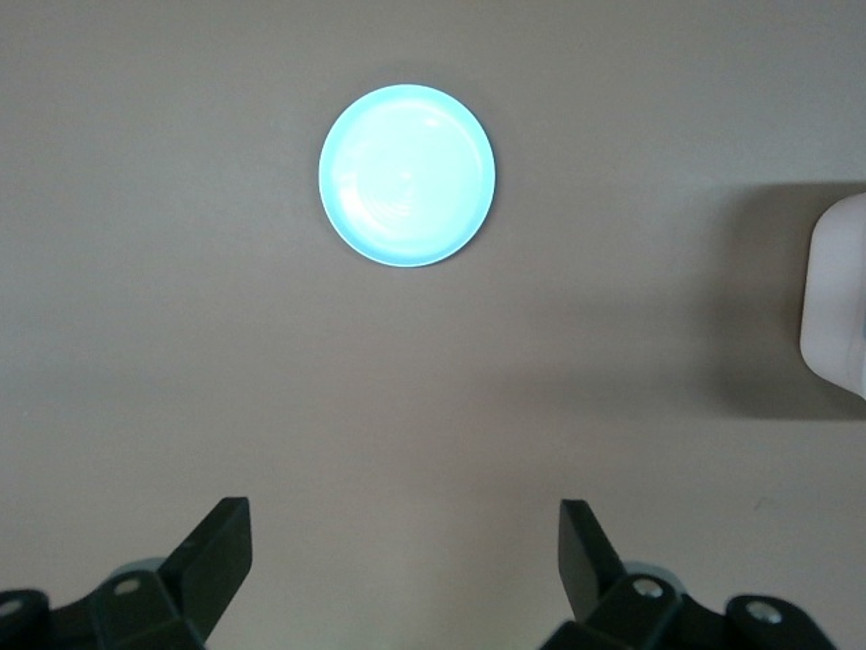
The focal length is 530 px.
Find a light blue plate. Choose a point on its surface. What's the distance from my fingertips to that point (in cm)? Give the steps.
Where the fingertips would meet: pixel (404, 529), depth ≈ 16.4 cm
Light blue plate: pixel (407, 169), depth ≈ 55.4 cm
Forward = object depth − fingertip depth = 55.4 − 16.4 = 39.0 cm
Right of the fingertips ≈ -2.1 cm
Down from the fingertips ≈ -23.2 cm
Distance = √(forward² + right² + down²) = √(39.0² + (-2.1)² + (-23.2)²) = 45.4 cm
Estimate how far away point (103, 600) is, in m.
0.101
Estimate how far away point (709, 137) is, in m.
0.543
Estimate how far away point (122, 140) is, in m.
0.571
